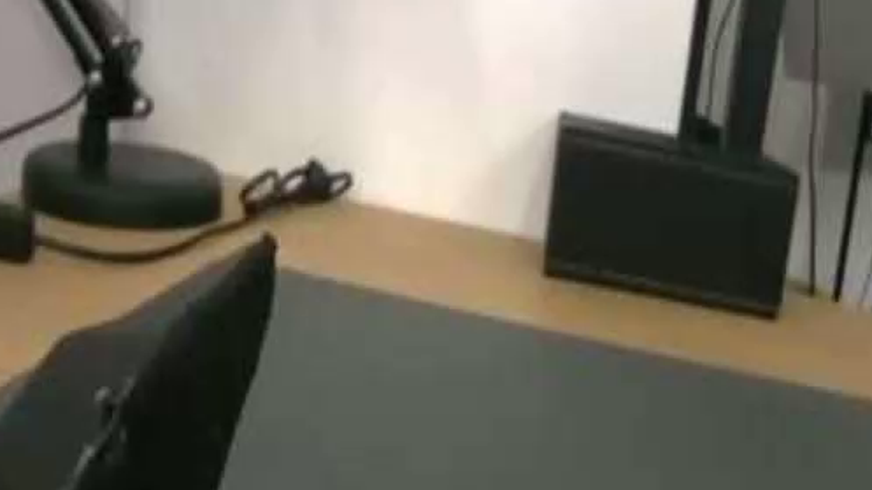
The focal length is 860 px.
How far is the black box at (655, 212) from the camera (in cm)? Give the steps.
Physical size ~ 19.4 cm
Endpoints: (553, 193), (789, 238)
Size in the image = sqrt((789 - 553)**2 + (238 - 193)**2) = 240 px
Depth = focal length * physical size / size in the image = 860 * 19.4 / 240 = 69.5 cm
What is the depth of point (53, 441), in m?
0.085
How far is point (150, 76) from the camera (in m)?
0.829
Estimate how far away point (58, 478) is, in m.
0.080
